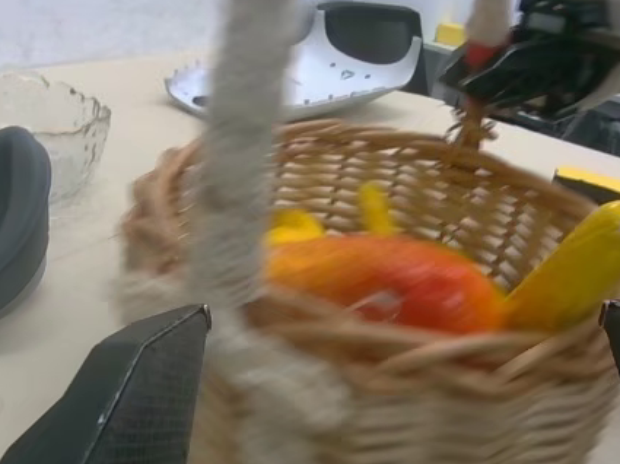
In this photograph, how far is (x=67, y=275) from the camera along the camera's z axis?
34.1 cm

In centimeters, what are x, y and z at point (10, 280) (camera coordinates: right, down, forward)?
(-15.0, 2.5, 29.4)

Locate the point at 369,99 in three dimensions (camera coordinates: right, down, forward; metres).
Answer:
(0.076, -0.165, 0.740)

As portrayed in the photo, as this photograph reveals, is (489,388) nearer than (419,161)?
Yes

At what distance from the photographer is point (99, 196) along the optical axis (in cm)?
42.2

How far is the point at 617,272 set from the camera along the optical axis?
0.509 feet

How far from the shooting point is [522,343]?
5.49 inches

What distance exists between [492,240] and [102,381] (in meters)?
0.252

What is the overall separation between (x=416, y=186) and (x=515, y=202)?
5.3 centimetres

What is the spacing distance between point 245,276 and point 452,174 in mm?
199

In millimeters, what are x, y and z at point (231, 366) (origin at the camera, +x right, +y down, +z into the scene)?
(-17, 30, 126)

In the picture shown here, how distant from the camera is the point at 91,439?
60 millimetres

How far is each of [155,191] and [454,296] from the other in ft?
0.343

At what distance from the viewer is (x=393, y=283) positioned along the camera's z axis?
0.193 m

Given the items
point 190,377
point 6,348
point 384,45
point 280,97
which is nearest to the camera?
point 190,377

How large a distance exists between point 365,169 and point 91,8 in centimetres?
57.5

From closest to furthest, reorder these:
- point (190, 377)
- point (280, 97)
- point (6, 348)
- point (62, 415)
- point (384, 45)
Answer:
point (62, 415) < point (190, 377) < point (280, 97) < point (6, 348) < point (384, 45)

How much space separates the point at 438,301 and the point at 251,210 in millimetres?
84

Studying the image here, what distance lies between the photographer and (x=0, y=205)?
32.1 cm

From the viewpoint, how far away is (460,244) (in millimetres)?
301

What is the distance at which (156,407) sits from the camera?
0.075m

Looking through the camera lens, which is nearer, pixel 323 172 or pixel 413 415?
pixel 413 415

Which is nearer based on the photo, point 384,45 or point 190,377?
point 190,377
